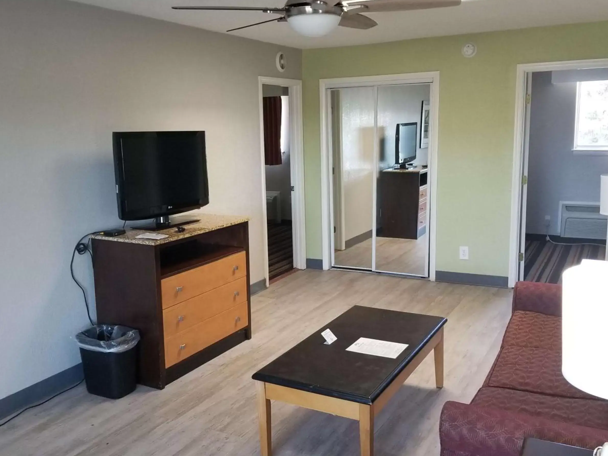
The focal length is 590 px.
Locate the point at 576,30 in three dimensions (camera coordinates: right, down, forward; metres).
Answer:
(2.20, -1.60, 4.85)

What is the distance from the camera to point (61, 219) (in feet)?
11.2

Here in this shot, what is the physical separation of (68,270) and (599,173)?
5.97 meters

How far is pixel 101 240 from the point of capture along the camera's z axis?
349 centimetres

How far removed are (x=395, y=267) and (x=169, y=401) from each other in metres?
3.33

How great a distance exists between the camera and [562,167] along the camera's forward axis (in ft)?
23.2

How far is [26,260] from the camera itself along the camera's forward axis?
10.6ft

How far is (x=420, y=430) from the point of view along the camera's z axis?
298 cm

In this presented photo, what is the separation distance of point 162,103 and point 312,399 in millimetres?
2527

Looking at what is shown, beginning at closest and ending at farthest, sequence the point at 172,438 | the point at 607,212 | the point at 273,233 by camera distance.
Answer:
1. the point at 172,438
2. the point at 607,212
3. the point at 273,233

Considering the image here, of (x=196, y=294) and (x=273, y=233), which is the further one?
(x=273, y=233)

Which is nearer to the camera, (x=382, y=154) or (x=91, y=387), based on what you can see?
(x=91, y=387)

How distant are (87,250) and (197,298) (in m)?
0.74

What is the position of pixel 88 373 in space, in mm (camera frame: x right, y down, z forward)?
(-1259, 851, 3390)

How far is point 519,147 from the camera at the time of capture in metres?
5.20

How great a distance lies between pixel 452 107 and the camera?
5408 mm

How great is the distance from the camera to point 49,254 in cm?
335

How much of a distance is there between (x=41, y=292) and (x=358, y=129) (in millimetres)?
3636

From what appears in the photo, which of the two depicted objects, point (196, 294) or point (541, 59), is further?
point (541, 59)

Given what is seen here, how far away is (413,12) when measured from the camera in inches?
162

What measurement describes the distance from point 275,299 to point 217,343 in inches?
52.7

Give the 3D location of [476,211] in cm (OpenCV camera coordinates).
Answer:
(159, -15, 546)

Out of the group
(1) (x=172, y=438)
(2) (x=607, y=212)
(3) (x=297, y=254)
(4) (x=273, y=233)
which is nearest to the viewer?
(1) (x=172, y=438)
